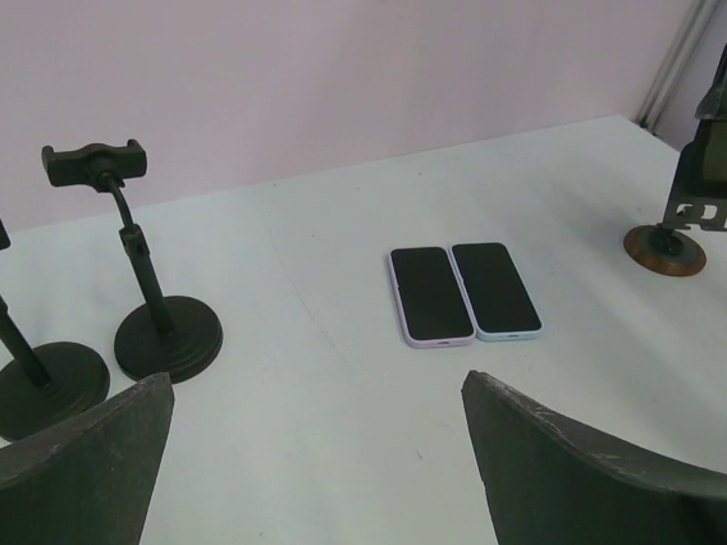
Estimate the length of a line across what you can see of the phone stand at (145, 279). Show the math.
True size ≈ 23.1 cm
Edges: (94, 143), (183, 380)
Size in the image = sqrt((183 - 94)^2 + (380 - 143)^2) = 253 px
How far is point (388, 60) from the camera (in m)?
0.661
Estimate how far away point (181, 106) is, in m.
0.612
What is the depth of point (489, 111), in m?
0.778
